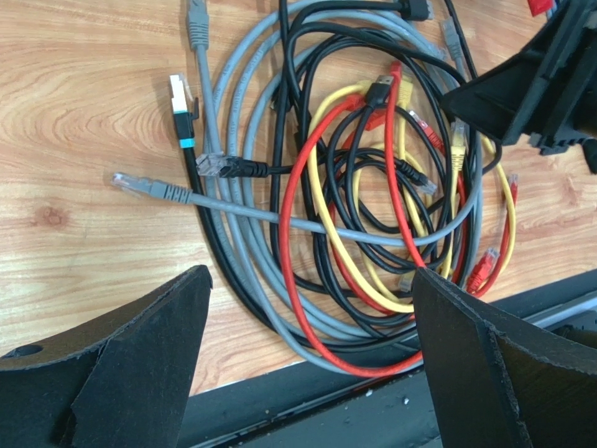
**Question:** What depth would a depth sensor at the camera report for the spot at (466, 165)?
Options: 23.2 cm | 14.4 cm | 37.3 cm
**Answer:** 37.3 cm

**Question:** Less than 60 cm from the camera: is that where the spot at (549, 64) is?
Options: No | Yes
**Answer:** Yes

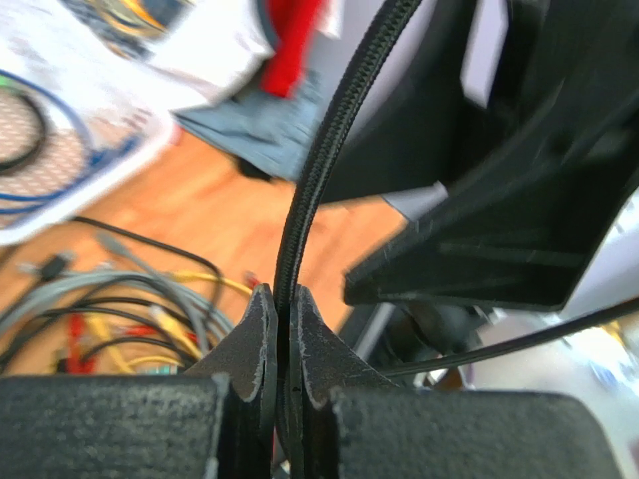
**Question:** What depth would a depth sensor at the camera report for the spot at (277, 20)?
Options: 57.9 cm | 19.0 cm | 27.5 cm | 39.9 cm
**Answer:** 57.9 cm

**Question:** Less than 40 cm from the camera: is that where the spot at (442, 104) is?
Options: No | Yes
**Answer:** Yes

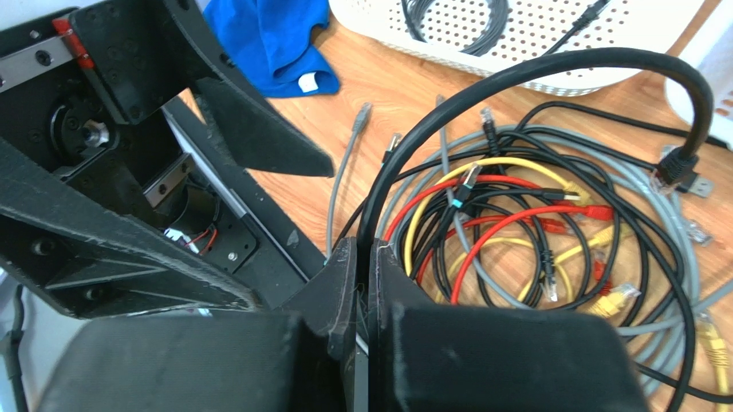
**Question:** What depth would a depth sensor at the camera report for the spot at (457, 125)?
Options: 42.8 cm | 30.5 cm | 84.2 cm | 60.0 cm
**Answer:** 42.8 cm

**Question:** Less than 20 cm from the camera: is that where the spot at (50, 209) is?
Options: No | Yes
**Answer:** Yes

